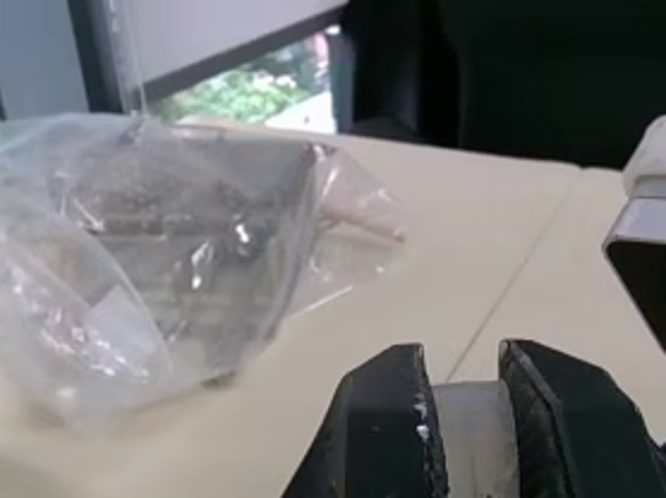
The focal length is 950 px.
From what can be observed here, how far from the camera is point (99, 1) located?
108.4 cm

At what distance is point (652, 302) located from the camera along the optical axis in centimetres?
16.8

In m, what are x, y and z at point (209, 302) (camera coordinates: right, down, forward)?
(-0.063, 0.029, 0.490)

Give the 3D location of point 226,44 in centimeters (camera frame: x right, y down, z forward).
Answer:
(-13.8, -26.9, 127.3)

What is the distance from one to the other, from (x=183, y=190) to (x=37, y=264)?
0.371 ft

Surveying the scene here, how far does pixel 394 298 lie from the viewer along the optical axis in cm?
57.4

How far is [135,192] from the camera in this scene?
0.503m

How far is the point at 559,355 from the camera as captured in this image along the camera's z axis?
0.093m

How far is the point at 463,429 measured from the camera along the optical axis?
0.297ft

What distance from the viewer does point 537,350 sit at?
9.5cm

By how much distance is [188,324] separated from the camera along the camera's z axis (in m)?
0.478

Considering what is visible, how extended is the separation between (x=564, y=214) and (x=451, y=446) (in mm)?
599

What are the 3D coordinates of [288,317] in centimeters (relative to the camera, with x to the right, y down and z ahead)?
(-2.5, 4.1, 55.5)

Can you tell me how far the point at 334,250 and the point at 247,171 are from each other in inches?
3.13

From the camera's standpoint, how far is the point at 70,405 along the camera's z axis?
16.81 inches
